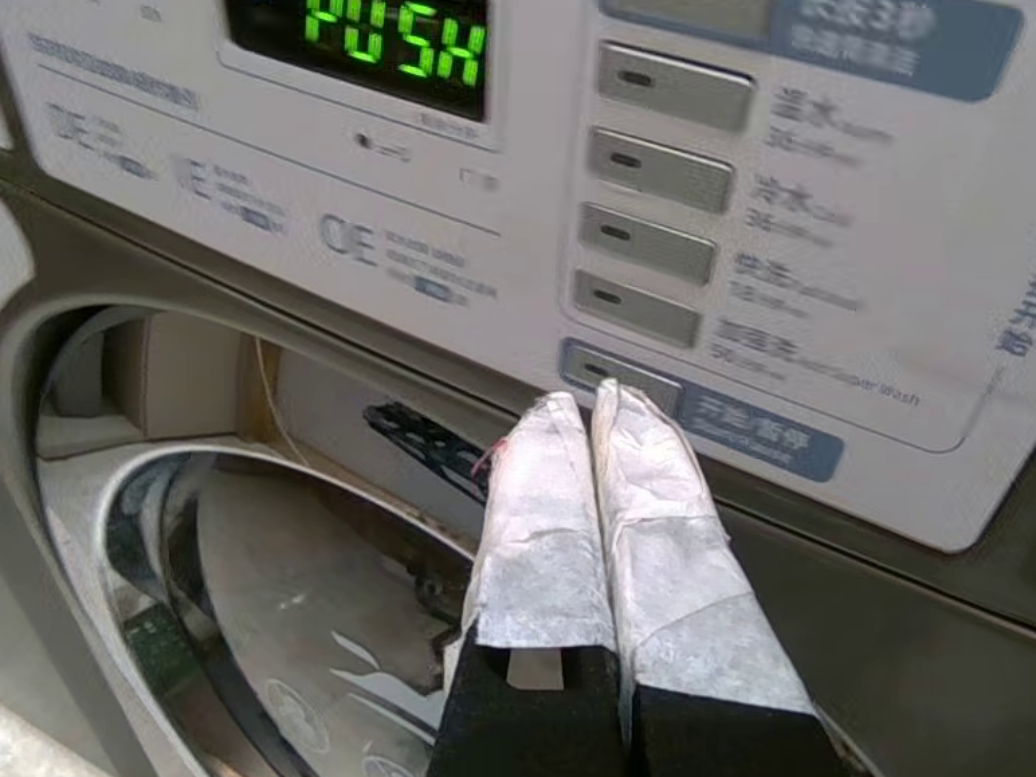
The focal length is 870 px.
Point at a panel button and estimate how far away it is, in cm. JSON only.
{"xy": [652, 244], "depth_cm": 17.4}
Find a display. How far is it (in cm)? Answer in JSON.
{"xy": [367, 23], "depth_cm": 17.6}
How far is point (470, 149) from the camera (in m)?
0.182
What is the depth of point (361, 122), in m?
0.192
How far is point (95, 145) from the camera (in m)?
0.248
